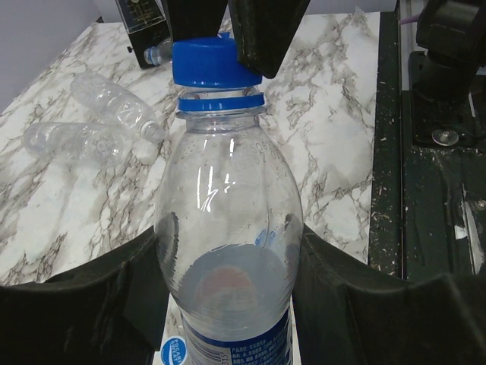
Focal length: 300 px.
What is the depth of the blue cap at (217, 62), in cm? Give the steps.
Actual size ~ 1.5 cm
Opposite edges: (217, 37), (217, 87)
Size in pixels = 87 - 37 = 50 px
Depth = focal length * actual size / size in pixels = 300 * 1.5 / 50 = 9.0 cm
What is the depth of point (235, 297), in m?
0.098
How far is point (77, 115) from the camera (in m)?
0.544
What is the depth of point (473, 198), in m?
0.326
